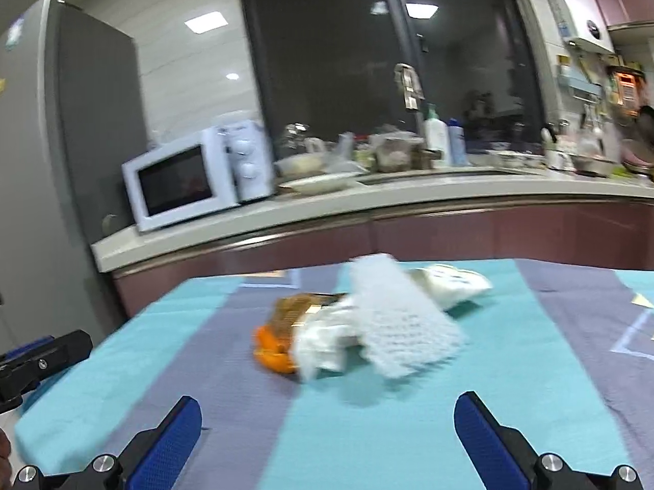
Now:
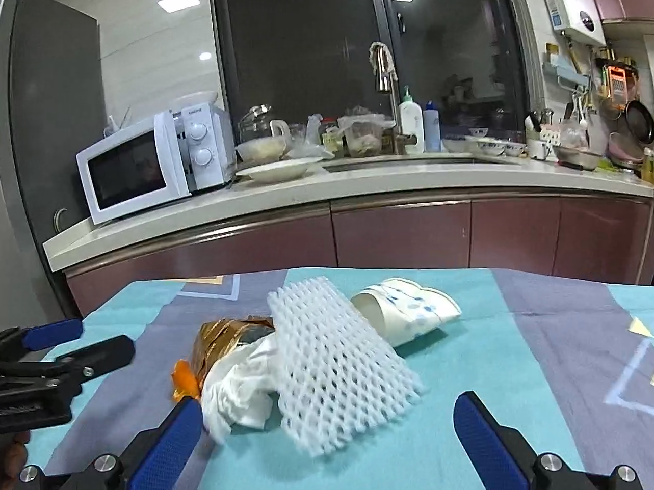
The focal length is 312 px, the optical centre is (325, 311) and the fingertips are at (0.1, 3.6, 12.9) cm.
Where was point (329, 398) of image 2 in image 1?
[397, 342]
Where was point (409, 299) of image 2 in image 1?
[449, 277]
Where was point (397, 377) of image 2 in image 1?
[446, 328]
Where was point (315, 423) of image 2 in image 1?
[387, 360]
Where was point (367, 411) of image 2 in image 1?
[424, 354]
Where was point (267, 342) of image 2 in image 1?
[346, 301]
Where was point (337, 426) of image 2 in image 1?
[403, 363]
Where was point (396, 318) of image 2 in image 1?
[442, 287]
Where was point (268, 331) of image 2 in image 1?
[339, 300]
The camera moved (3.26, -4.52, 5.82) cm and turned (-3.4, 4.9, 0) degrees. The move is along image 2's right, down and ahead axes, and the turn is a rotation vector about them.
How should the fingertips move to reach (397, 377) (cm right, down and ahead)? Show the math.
In image 1: (446, 328)
Lens distortion: small
With the camera's turn undone = (446, 328) rotated by (3.4, -4.9, 0) degrees = (416, 309)
Disparity in y = 309 - 377 = -68 px
Pixels from centre = 309 - 311 = -2 px
Depth = (focal length * move down - pixels from centre * move ahead) / disparity = (312 * (-4.52) - (-2) * 5.82) / (-68) = (-1410.24 - (-11.64)) / (-68) = -1398.6 / (-68) = 20.6 cm
Right of the camera: about 4.9 cm
Down from the camera: about 4.5 cm
Offset = (right, down, depth) - fingertips = (4.9, 4.5, 20.6) - (0.1, 3.6, 12.9) = (4.8, 0.9, 7.7) cm
Between the fingers? no
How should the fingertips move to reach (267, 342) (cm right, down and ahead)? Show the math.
In image 1: (346, 301)
Lens distortion: small
With the camera's turn undone = (346, 301) rotated by (3.4, -4.9, 0) degrees = (319, 282)
Disparity in y = 282 - 342 = -60 px
Pixels from centre = 282 - 311 = -29 px
Depth = (focal length * move down - pixels from centre * move ahead) / disparity = (312 * (-4.52) - (-29) * 5.82) / (-60) = (-1410.24 - (-168.78)) / (-60) = -1241.46 / (-60) = 20.7 cm
Right of the camera = (x - centre x) * depth / focal length = (267 - 325) * 20.7 / 312 = -3.8 cm
Down from the camera = (y - centre y) * depth / focal length = (342 - 311) * 20.7 / 312 = 2.1 cm
Offset = (right, down, depth) - fingertips = (-3.8, 2.1, 20.7) - (0.1, 3.6, 12.9) = (-3.9, -1.5, 7.8) cm
Between the fingers? no
